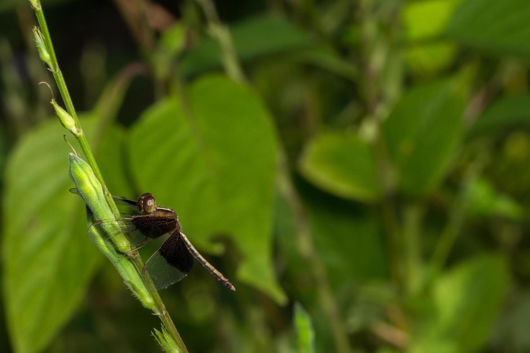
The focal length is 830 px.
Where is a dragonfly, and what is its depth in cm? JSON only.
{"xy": [149, 231], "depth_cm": 13.8}
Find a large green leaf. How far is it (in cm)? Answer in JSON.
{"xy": [213, 169], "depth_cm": 19.4}
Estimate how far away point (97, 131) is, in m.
0.208
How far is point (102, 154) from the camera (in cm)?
20.4
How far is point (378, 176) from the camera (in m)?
0.221
